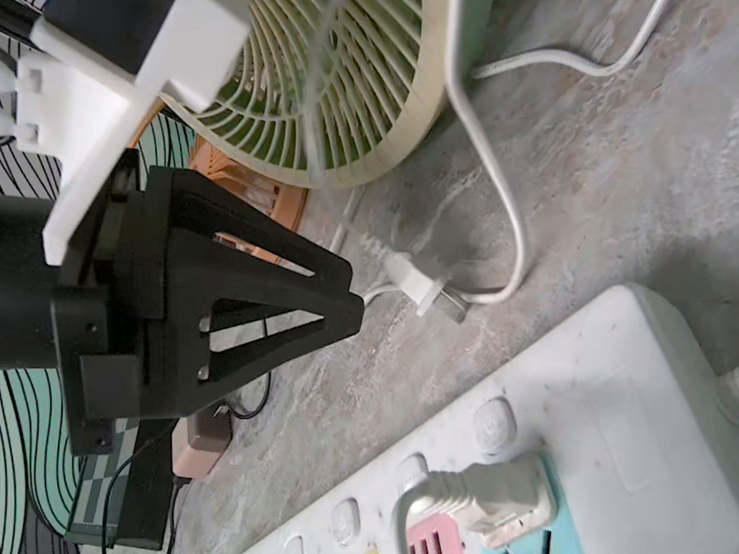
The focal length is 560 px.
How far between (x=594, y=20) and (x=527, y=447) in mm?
181

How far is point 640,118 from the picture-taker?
211 millimetres

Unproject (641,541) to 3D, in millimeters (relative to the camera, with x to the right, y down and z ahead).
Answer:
(70, 63, 135)

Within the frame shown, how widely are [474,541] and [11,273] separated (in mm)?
172

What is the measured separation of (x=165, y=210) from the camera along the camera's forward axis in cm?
20.9

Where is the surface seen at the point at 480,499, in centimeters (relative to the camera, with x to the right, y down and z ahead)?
(3.0, 5.5, 14.4)

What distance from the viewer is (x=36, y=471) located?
0.653 meters

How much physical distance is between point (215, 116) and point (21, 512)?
549 millimetres

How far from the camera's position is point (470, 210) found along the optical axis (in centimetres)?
27.4

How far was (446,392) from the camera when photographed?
24.7 centimetres

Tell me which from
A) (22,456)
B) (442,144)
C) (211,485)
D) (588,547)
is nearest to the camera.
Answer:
(588,547)

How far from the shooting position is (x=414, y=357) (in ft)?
0.890

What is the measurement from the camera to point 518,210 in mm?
246

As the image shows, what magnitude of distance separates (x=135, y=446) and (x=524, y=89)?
39.2 cm

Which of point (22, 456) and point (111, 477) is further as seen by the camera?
point (22, 456)

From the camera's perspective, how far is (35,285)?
19.2cm

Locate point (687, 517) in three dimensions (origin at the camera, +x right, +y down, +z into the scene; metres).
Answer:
(0.078, 0.055, 0.128)

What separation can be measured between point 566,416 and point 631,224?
7.7 cm

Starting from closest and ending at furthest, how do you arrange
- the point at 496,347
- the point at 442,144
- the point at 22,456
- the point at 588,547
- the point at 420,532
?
the point at 588,547 < the point at 420,532 < the point at 496,347 < the point at 442,144 < the point at 22,456

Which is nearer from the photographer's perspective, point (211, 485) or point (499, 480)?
point (499, 480)

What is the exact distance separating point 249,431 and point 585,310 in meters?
0.280

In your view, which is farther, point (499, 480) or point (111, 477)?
point (111, 477)

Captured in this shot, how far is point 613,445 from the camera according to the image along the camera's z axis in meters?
0.148
